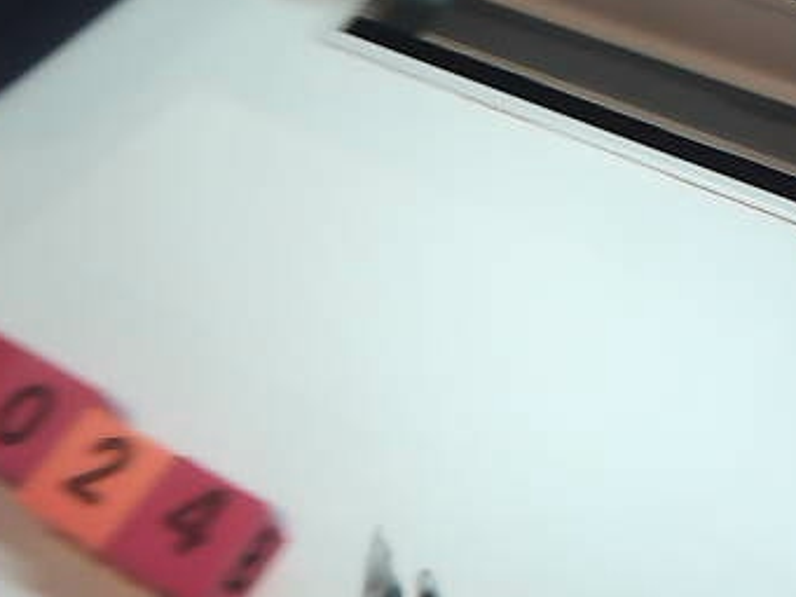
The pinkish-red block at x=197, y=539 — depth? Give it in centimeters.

About 45.9 centimeters.

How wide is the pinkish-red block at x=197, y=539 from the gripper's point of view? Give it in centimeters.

Close to 6.1 centimeters.

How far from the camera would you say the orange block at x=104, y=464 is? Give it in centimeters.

Its depth is about 48.0 centimeters.

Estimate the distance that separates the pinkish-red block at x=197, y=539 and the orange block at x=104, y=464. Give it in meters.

0.059 meters or so.

